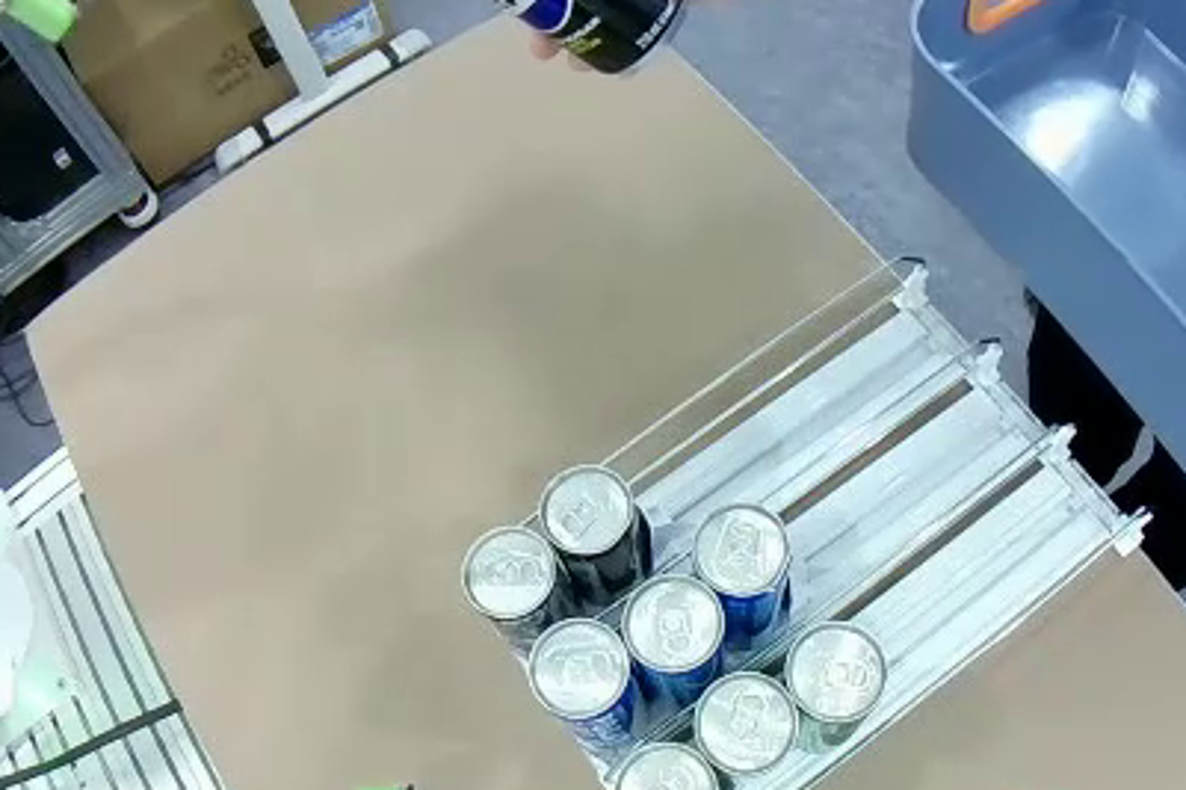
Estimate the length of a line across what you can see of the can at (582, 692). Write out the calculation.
Real size ≈ 4.7 cm
Edge pixels: (558, 717), (625, 650)
Size in the image = √((625 - 558)² + (717 - 650)²) = 95 px
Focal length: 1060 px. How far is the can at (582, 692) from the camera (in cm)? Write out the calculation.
Depth = focal length · real size / size in the image = 1060 · 4.7 / 95 = 52.4 cm
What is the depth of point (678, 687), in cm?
55.2
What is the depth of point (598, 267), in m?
0.77
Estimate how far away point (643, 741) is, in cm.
63.3
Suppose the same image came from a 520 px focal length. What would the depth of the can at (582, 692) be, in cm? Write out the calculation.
Depth = focal length · real size / size in the image = 520 · 4.7 / 95 = 25.7 cm
